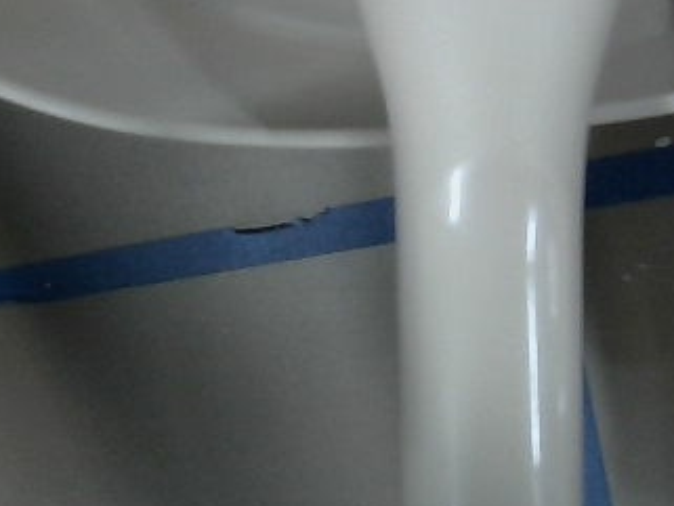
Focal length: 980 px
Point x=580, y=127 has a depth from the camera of eleven centimetres.
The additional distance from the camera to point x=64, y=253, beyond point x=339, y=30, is five centimetres.
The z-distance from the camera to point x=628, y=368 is nineteen centimetres.
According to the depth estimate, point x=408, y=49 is eleven centimetres from the camera.
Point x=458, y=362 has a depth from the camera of eleven centimetres.
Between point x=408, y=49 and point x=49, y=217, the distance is thirteen centimetres.
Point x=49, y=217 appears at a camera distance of twenty-two centimetres.
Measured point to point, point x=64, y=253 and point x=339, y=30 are nine centimetres apart.
